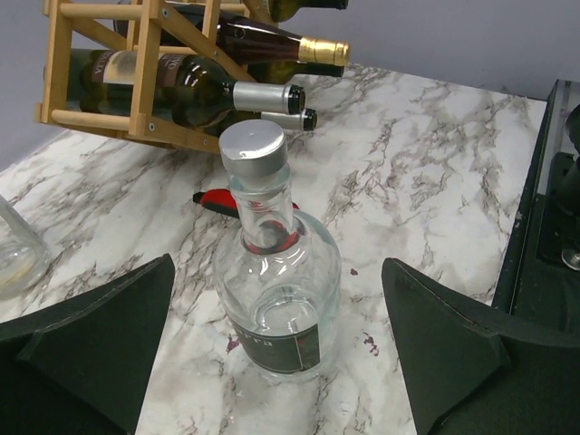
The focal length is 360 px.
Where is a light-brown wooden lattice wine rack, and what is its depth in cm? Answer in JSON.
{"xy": [148, 15], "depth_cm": 31.6}
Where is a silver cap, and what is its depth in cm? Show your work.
Location: (252, 145)
Opposite edges: (220, 153), (285, 144)
Apparent size = √((285 - 220)² + (153 - 144)²) = 66 px
Real size ≈ 3.1 cm
Depth = focal length × real size / apparent size = 360 × 3.1 / 66 = 16.9 cm
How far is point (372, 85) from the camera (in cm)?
65.6
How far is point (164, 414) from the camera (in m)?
0.316
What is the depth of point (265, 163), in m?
0.167
